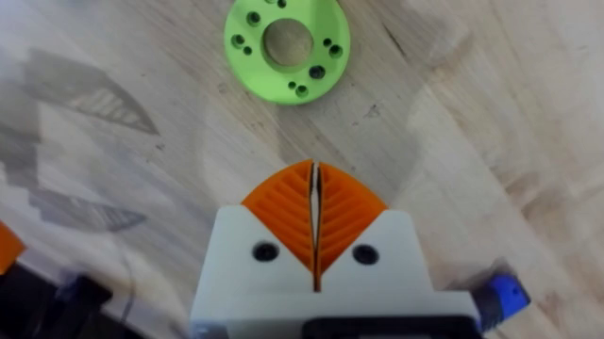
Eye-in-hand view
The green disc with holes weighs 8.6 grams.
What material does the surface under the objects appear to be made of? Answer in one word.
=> Wood
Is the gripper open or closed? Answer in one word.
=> Closed
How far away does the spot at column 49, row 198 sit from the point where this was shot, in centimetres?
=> About 33.6 cm.
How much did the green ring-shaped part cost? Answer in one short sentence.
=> I can't tell its cost from the photo.
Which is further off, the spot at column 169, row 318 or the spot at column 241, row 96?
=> The spot at column 169, row 318.
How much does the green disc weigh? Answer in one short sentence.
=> The green disc weighs 8.6 grams.
